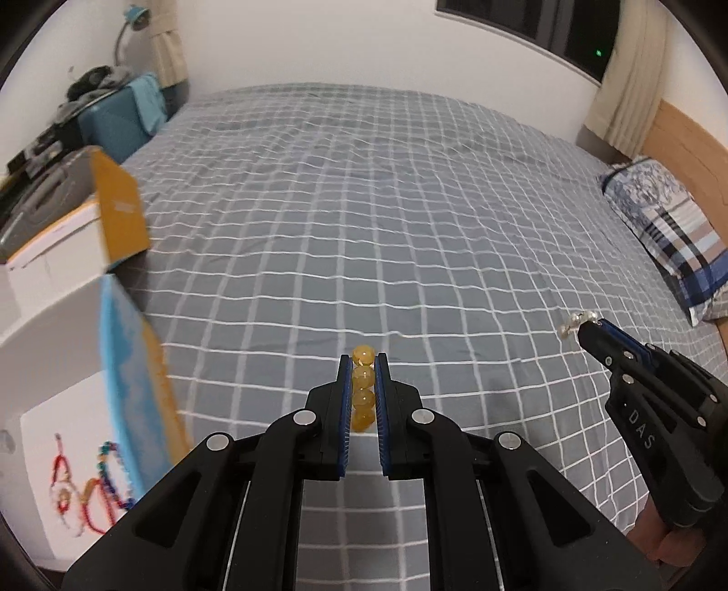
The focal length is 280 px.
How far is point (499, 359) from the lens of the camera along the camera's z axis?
0.29 m

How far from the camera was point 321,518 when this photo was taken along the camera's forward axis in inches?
7.14

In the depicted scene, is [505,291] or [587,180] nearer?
[505,291]

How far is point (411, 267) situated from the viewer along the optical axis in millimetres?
368

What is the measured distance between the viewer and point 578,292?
1.237 feet

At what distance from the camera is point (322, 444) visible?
0.07 meters

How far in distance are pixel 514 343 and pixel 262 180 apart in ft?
1.70

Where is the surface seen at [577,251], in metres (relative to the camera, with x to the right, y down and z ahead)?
(0.461, -0.103, 0.466)

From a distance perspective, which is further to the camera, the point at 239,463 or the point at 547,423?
the point at 547,423

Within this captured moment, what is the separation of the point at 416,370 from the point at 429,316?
70 millimetres

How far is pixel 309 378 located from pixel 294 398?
26mm

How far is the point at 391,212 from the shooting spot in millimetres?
454

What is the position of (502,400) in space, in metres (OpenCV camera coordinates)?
(0.150, 0.108, 0.261)

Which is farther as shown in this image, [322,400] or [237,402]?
[237,402]

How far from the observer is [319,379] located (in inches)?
10.19

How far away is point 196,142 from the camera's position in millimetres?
612

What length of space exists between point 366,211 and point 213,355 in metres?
0.32

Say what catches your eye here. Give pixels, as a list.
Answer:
- yellow bead bracelet (362, 393)
